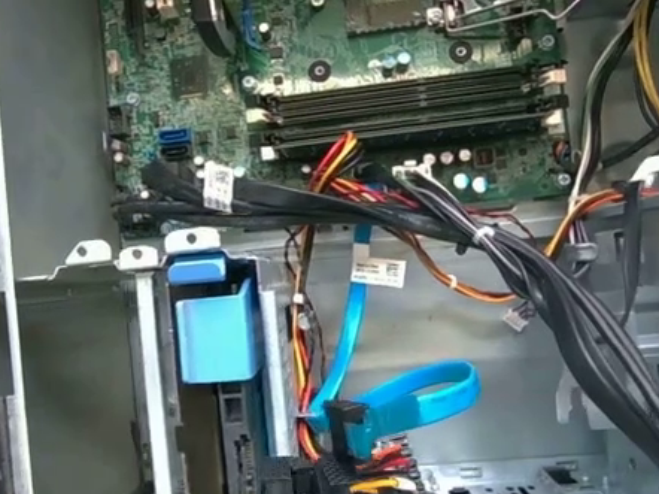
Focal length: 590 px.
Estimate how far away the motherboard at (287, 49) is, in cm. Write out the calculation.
Real size ≈ 24.7 cm
Edge pixels: (105, 49), (562, 49)
Apparent size = 562 − 105 = 457 px
Depth = focal length × real size ÷ apparent size = 590 × 24.7 ÷ 457 = 31.9 cm
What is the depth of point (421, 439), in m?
0.33
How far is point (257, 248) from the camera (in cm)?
32.7
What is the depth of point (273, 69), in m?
0.32
